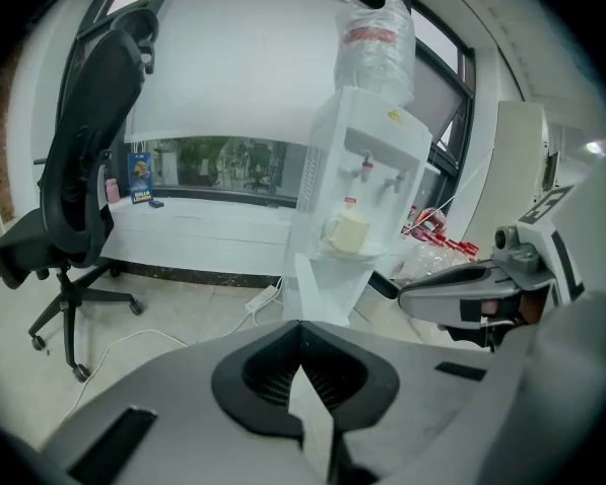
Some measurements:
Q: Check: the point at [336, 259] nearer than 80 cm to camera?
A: yes
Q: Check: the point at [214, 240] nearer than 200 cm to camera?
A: yes
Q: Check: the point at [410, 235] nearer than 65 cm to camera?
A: no
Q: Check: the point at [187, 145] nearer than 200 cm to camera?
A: yes
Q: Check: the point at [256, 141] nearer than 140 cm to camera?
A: yes
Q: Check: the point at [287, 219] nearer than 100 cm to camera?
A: yes
